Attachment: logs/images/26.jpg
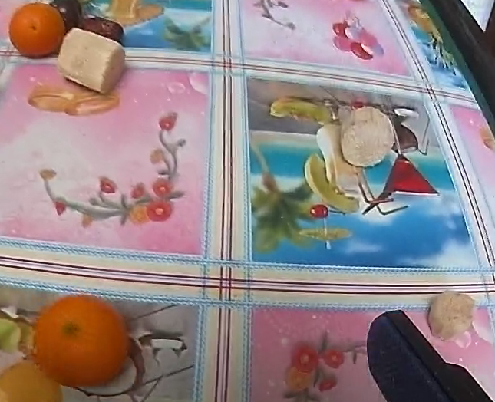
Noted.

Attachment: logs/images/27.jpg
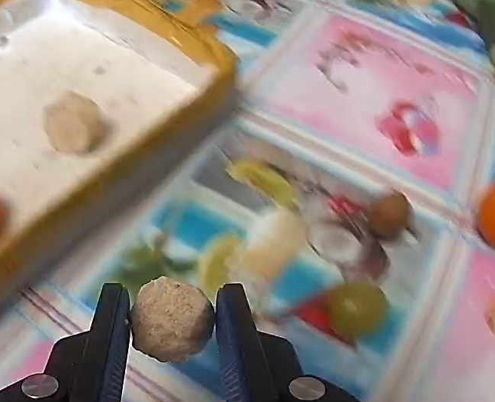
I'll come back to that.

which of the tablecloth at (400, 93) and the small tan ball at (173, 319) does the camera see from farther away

the tablecloth

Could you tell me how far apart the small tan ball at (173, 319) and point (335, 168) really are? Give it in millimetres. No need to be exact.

about 155 millimeters

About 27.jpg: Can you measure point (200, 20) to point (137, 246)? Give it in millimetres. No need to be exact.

about 189 millimeters

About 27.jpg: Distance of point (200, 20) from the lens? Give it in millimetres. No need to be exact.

about 323 millimeters

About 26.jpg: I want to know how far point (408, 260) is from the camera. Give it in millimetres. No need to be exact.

about 224 millimeters

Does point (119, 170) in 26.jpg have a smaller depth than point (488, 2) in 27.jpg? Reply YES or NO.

YES

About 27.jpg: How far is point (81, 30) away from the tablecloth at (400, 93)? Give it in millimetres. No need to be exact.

about 219 millimeters

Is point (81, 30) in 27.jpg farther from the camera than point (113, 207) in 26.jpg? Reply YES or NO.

YES

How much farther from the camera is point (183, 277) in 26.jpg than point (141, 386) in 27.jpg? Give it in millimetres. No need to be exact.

29 millimeters

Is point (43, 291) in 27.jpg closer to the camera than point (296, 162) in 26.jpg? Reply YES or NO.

YES

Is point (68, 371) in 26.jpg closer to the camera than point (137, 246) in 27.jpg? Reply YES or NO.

YES

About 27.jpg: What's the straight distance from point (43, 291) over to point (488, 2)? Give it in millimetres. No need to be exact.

about 385 millimeters

